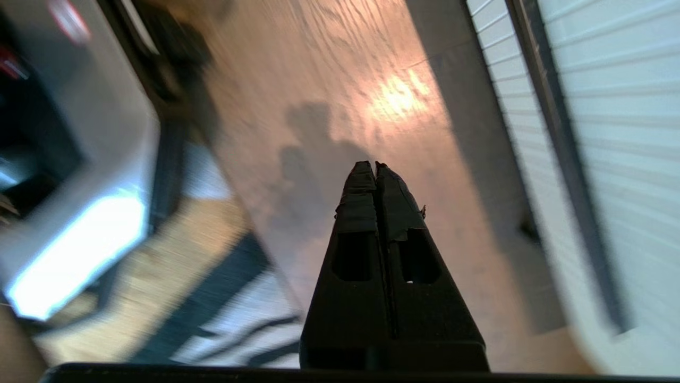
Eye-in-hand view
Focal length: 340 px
The picture puts the surface at (328,180) at a depth of 608 millimetres.
From the camera's viewpoint, the closer of the surface at (357,109) and the ribbed drawer seen at (611,106) is the ribbed drawer seen at (611,106).
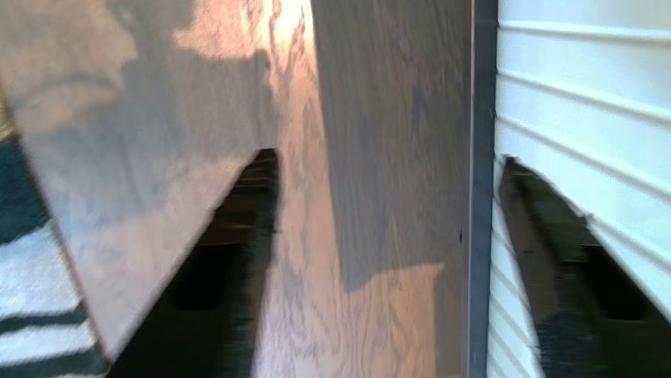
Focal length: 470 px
The picture puts the surface at (129,303) at a depth of 539 millimetres.
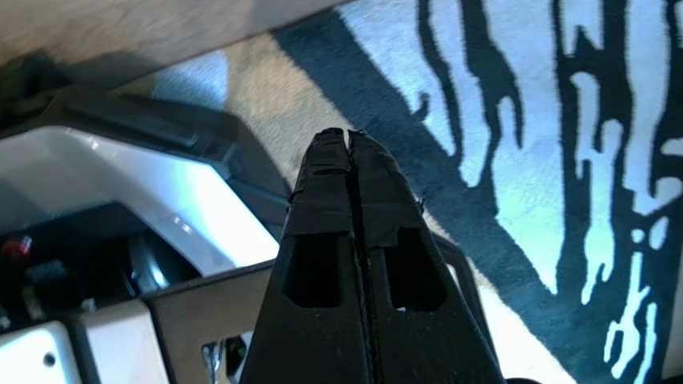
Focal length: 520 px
The picture puts the surface at (602,331) at a depth of 1231 millimetres.
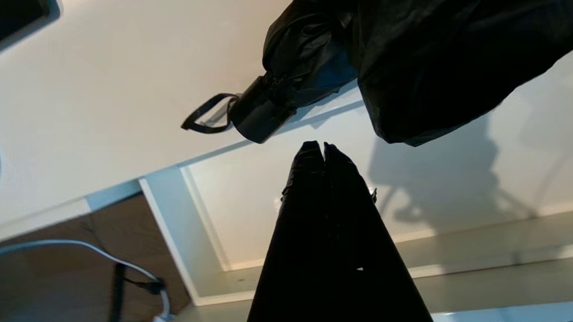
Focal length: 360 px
The picture puts the surface at (130,252) at a depth of 1005 millimetres.
